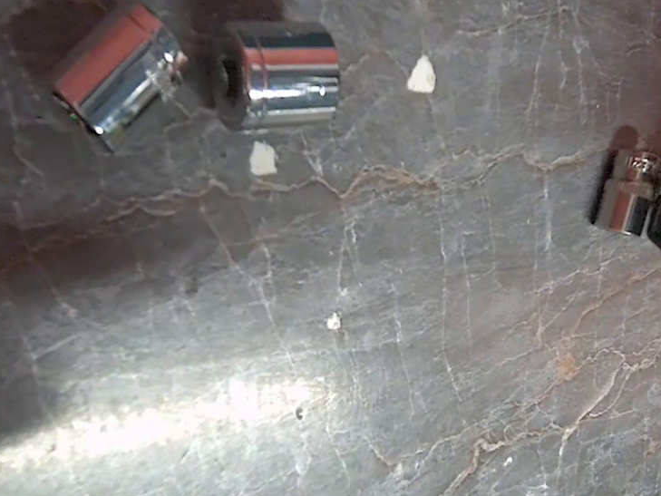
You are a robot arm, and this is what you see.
1. distance camera the short socket at pixel (123, 66)
approx. 10.5 cm
